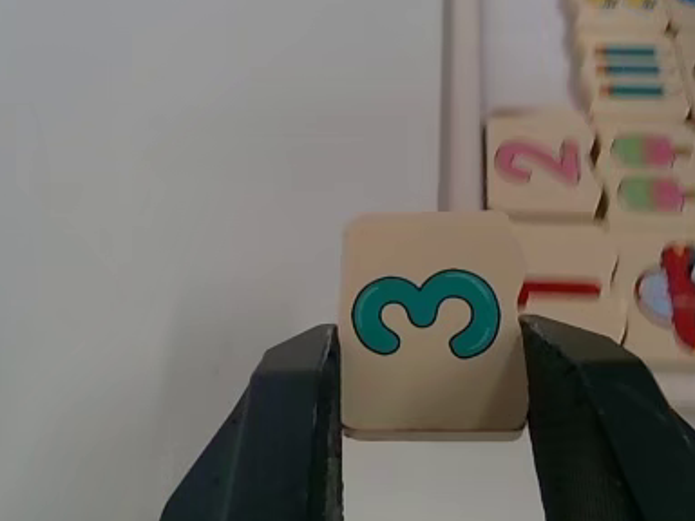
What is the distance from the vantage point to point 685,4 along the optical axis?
0.213 m

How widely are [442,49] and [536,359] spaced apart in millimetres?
141

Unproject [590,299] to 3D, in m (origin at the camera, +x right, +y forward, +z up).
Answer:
(0.056, 0.160, -0.009)

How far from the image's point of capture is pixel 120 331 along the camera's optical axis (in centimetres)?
16.6

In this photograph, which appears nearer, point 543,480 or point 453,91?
point 543,480

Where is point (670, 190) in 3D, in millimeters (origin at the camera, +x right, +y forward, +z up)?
(81, 175, 17)

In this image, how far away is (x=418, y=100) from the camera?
20.1 cm

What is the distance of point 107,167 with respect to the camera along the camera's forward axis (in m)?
0.193

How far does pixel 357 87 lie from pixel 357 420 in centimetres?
13.0

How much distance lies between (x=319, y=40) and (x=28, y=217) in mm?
98

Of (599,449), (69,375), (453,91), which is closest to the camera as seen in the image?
(599,449)

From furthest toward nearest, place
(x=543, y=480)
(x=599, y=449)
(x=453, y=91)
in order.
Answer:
(x=453, y=91) > (x=543, y=480) > (x=599, y=449)

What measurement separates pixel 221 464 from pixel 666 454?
0.141ft

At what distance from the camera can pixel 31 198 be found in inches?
7.42

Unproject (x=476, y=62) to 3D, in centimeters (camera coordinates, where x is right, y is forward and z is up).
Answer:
(3.8, 20.6, 5.8)

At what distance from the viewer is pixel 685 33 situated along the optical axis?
0.676 ft

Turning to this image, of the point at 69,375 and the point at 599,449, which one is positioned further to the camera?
the point at 69,375

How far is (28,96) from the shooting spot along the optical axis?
0.209 m

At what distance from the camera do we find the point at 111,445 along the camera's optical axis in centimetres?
15.0

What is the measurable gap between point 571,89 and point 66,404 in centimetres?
15.4

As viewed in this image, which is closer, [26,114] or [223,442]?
[223,442]

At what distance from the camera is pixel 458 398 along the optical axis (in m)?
0.095

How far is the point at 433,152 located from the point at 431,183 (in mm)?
11
